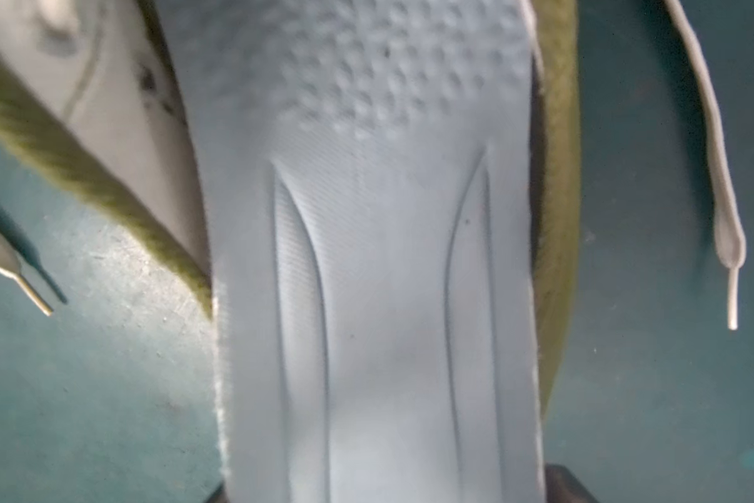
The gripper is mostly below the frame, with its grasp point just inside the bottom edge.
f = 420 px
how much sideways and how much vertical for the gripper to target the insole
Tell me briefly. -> Roughly 0.3 in to the left and 3.6 in up.
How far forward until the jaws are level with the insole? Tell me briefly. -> Around 0.7 in forward.
